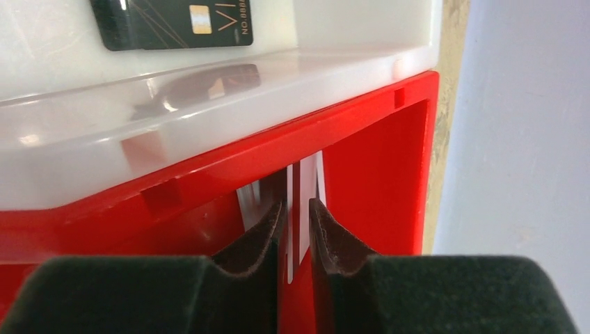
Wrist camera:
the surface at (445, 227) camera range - 44.9cm
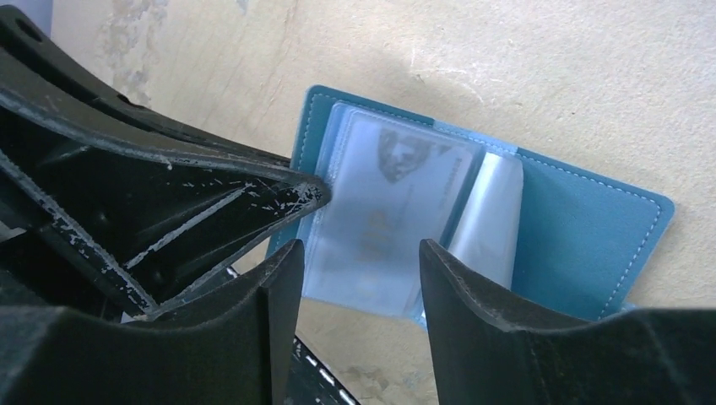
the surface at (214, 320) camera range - 6.8cm
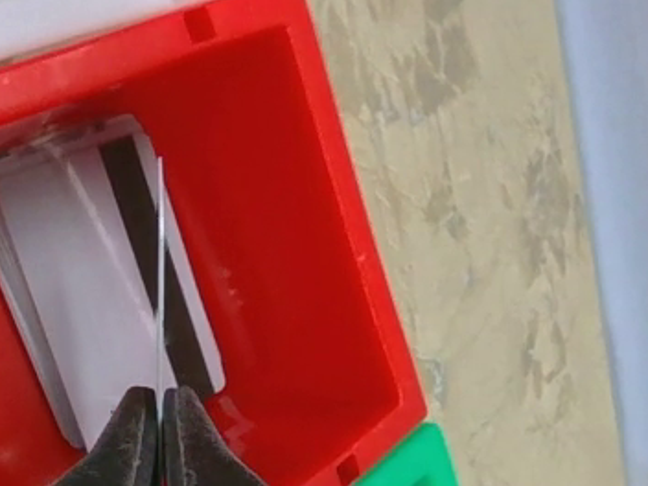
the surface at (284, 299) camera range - 23.0cm
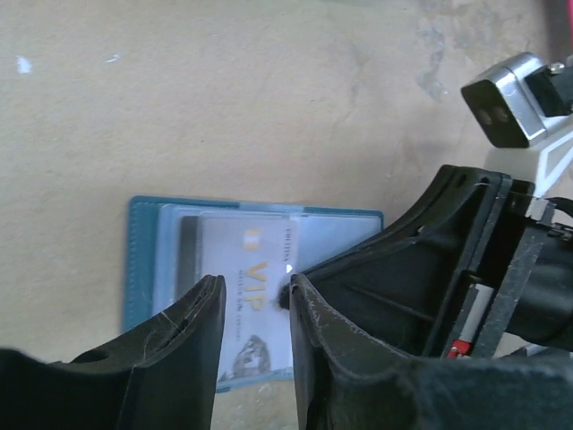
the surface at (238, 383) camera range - 21.1cm
